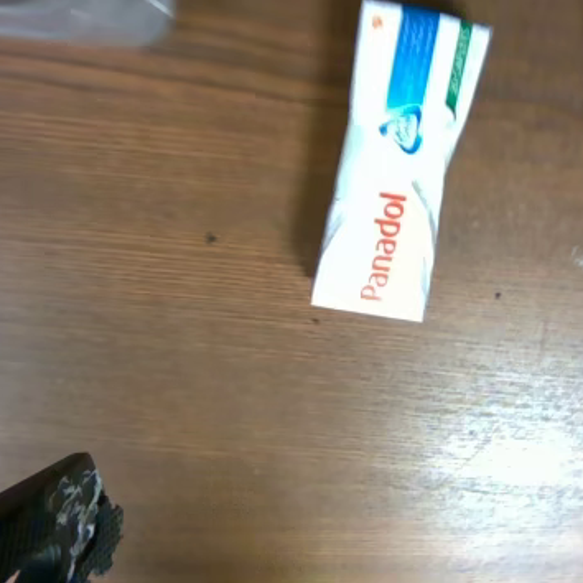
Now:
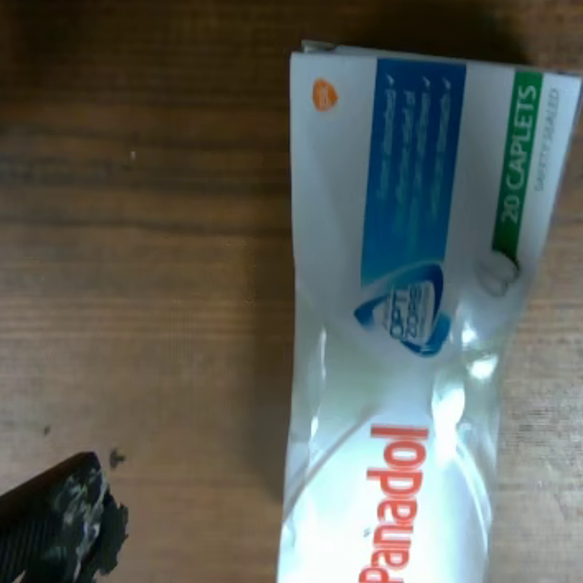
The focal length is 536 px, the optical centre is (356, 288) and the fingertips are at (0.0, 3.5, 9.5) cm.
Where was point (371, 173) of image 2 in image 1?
[394, 59]
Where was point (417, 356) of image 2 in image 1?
[405, 153]
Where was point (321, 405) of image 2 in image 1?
[354, 179]
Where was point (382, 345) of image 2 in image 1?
[389, 145]
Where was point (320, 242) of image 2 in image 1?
[367, 89]
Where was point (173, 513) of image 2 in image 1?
[240, 278]
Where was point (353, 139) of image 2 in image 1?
[388, 42]
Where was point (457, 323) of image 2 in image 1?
[425, 139]
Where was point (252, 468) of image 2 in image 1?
[294, 251]
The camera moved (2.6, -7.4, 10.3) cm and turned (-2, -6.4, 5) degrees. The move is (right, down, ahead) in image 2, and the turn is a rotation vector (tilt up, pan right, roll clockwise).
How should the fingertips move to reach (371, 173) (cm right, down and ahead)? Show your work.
In image 1: (394, 59)
Lens distortion: small
Without the rotation = (394, 59) rotated by (2, 6.4, -5) degrees = (434, 28)
Parallax in y = 28 − 173 = -145 px
Pixels from centre = 28 − 288 = -260 px
Depth = (focal length × move down − pixels from centre × move ahead) / parallax = (536 × (-7.4) − (-260) × 10.3) / (-145) = (-3966.4 − (-2678)) / (-145) = -1288.4 / (-145) = 8.9 cm
Right of the camera = (x − centre x) × depth / focal length = (371 − 356) × 8.9 / 536 = 0.2 cm
Down from the camera = (y − centre y) × depth / focal length = (173 − 288) × 8.9 / 536 = -1.9 cm
Offset = (right, down, depth) − fingertips = (0.2, -1.9, 8.9) − (0.0, 3.5, 9.5) = (0.2, -5.4, -0.6) cm
Between the fingers? no
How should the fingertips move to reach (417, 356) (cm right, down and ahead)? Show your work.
In image 1: (405, 153)
Lens distortion: small
Without the rotation = (405, 153) rotated by (2, 6.4, -5) degrees = (454, 124)
Parallax in y = 124 − 356 = -232 px
Pixels from centre = 124 − 288 = -164 px
Depth = (focal length × move down − pixels from centre × move ahead) / parallax = (536 × (-7.4) − (-164) × 10.3) / (-232) = (-3966.4 − (-1689.2)) / (-232) = -2277.2 / (-232) = 9.8 cm
Right of the camera = (x − centre x) × depth / focal length = (417 − 356) × 9.8 / 536 = 1.1 cm
Down from the camera = (y − centre y) × depth / focal length = (356 − 288) × 9.8 / 536 = 1.2 cm
Offset = (right, down, depth) − fingertips = (1.1, 1.2, 9.8) − (0.0, 3.5, 9.5) = (1.1, -2.3, 0.3) cm
Between the fingers? no
